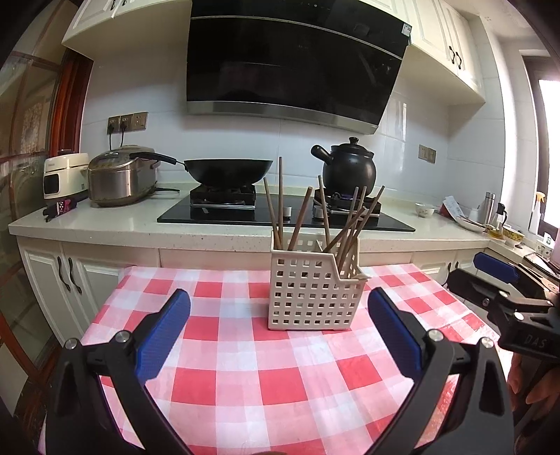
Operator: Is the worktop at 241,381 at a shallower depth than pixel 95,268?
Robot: Yep
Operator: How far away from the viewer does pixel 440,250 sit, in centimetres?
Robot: 62.5 centimetres
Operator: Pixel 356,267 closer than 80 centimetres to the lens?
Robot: Yep
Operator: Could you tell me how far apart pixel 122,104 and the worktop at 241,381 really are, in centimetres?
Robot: 126.9 centimetres
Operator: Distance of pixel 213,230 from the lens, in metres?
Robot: 0.479 metres
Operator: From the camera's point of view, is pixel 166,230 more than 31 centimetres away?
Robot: Yep
